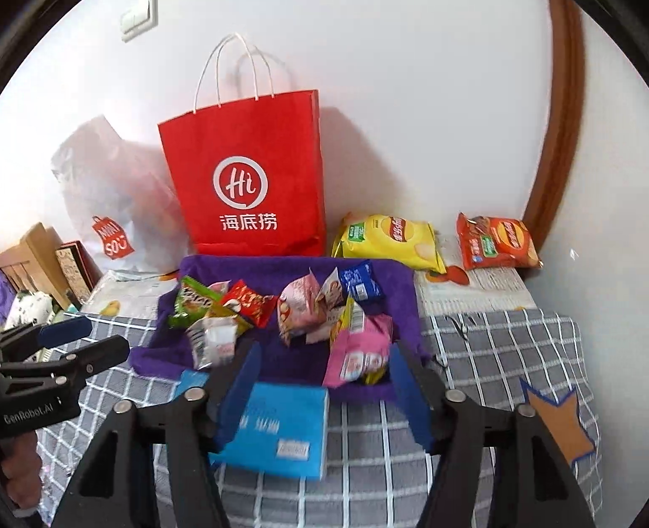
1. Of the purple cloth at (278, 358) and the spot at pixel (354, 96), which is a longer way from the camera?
the spot at pixel (354, 96)
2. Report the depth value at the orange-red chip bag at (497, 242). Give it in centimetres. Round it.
about 42 cm
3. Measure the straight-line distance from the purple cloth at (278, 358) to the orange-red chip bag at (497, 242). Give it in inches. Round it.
about 17 in
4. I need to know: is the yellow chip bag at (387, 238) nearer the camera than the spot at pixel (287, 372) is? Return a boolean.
false
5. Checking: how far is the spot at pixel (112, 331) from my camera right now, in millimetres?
about 317 mm
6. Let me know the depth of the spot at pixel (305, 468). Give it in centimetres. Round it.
about 16 cm
